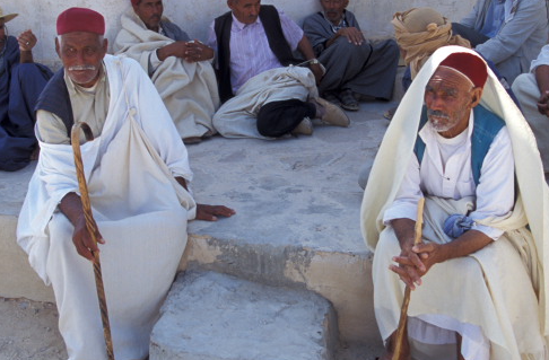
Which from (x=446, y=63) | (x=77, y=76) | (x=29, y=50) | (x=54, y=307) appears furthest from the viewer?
(x=29, y=50)

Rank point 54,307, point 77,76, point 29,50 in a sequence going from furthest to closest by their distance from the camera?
point 29,50, point 54,307, point 77,76

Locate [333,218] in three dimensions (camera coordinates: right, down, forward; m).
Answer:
(0.28, 0.18, 3.41)

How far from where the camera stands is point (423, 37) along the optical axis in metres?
4.15

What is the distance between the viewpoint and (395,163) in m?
2.74

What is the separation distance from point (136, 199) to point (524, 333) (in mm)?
1681

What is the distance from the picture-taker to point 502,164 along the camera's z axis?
2.57 meters

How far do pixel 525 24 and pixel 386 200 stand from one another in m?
2.49

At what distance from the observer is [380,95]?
5.77 m

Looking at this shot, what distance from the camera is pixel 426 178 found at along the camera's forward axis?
2.79 meters

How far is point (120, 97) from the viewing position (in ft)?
10.1

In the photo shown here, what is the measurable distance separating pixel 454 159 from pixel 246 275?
3.55 ft

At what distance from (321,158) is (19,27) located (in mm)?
2498

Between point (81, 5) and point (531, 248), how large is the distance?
150 inches

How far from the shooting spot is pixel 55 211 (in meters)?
2.89

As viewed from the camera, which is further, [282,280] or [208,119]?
[208,119]

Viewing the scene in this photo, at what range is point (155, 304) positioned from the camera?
10.3ft

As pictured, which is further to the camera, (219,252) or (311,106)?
(311,106)

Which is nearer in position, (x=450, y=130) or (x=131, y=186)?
(x=450, y=130)

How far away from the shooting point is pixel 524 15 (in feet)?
15.4

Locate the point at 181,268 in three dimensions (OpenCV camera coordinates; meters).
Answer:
(-0.43, 0.41, 3.28)

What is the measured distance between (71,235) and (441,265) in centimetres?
144

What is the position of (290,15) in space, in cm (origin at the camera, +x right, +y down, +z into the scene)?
(14, -137, 583)
